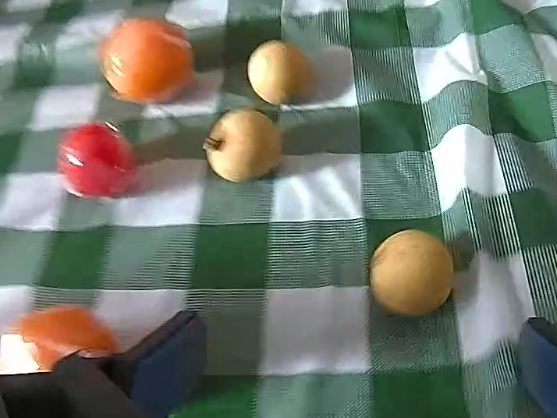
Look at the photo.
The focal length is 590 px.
**Is the list [the large orange fruit seen at (145, 56), the small yellow fruit seen at (409, 267)] already sorted by image x from largest to smallest, with x growing rightward?**
No

**If one sentence says the large orange fruit seen at (145, 56) is not left of centre and another says the large orange fruit seen at (145, 56) is not right of centre, which sentence is wrong, the second or the first?**
The first

**Sweeping the red fruit seen at (94, 158) farther from the small yellow fruit seen at (409, 267): fingers go on which side of the red fruit seen at (94, 158), left or right, in the camera view?**
Right

